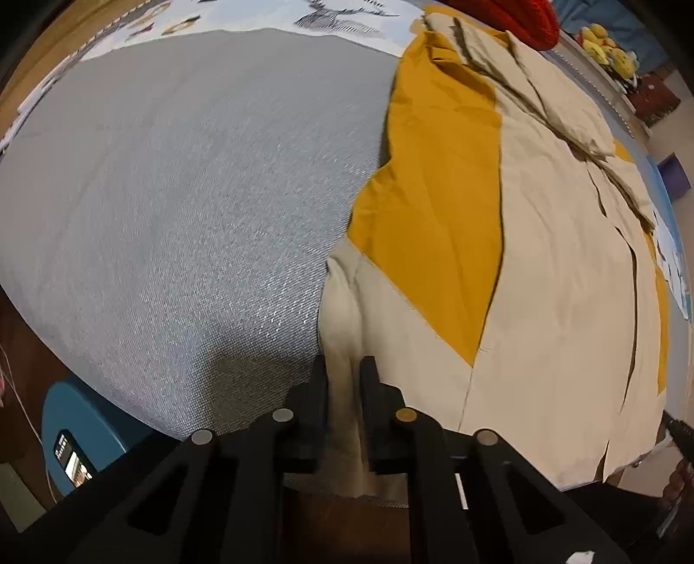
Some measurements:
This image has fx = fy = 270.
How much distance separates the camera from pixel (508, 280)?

Around 148 mm.

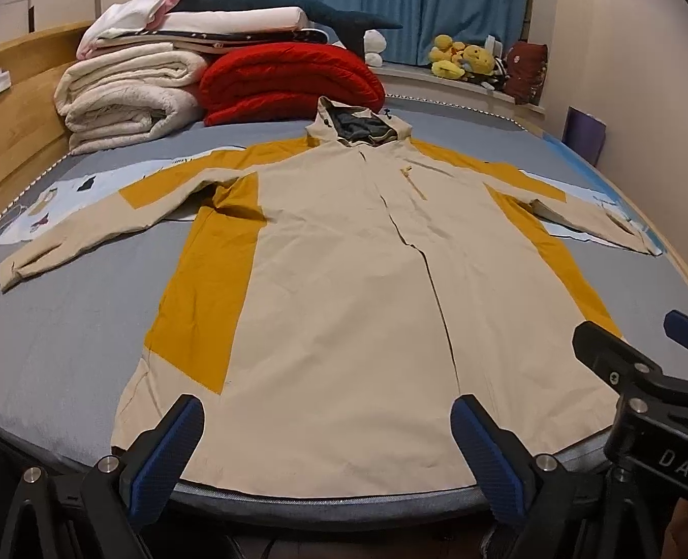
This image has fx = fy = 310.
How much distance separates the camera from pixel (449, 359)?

Around 287 mm.

